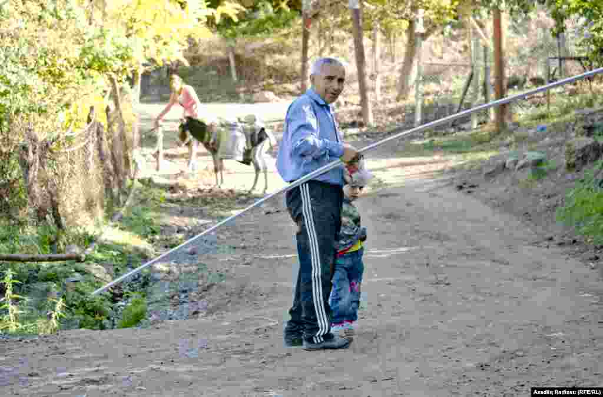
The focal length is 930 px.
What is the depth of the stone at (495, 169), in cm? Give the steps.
Edges: (484, 174), (505, 163)
Real span ≈ 41.0 cm
Span in pixels = sqrt((505 - 484)^2 + (174 - 163)^2) = 24 px
Depth = focal length * real span / span in pixels = 930 * 41.0 / 24 = 1588.8 cm
